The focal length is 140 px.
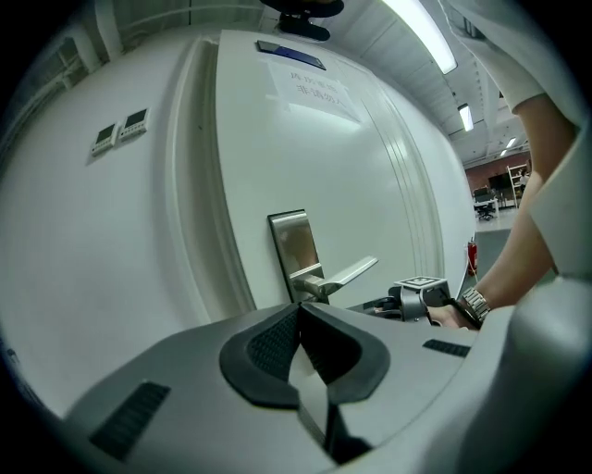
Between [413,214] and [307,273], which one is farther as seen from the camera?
[413,214]

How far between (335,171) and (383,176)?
0.22 m

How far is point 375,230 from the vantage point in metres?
0.33

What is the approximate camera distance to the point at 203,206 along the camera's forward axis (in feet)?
0.71

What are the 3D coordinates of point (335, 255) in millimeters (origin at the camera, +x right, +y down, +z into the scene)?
(74, 40, 268)

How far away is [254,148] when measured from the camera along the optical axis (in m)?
0.22

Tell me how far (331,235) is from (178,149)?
35.4 cm

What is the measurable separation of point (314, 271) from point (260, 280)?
9.0cm

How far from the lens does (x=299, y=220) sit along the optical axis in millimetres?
232

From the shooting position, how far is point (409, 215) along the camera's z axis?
445 mm

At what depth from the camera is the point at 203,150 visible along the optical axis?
218 mm

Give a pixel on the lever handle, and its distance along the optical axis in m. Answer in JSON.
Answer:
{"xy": [353, 273], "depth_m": 0.206}

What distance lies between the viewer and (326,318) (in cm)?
7.9

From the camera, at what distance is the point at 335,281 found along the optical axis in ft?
0.62

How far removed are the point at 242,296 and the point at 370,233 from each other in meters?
0.31

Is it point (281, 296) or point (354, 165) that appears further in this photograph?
point (354, 165)

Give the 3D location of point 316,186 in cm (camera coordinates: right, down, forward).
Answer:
(3.8, -9.6, 26.6)
